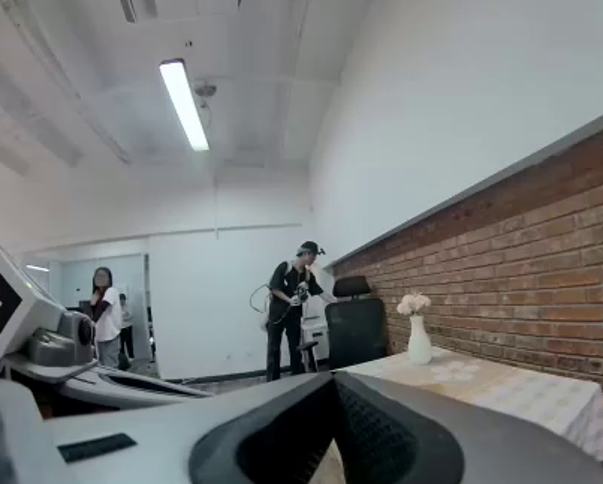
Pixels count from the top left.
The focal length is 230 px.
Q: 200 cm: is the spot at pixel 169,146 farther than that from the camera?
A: Yes.
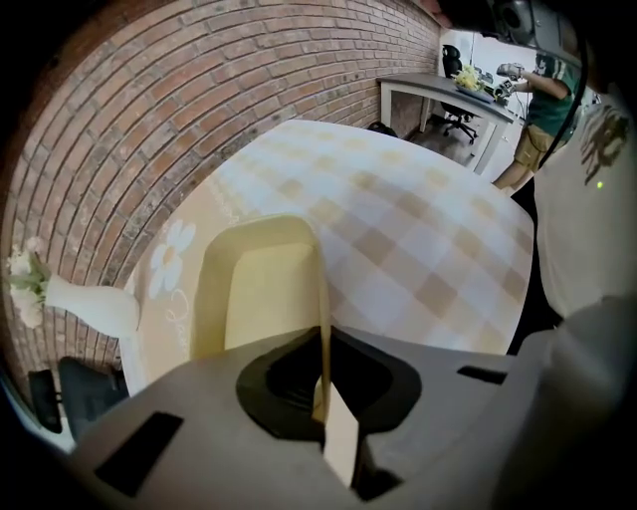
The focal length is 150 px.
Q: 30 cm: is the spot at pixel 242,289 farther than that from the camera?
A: No.
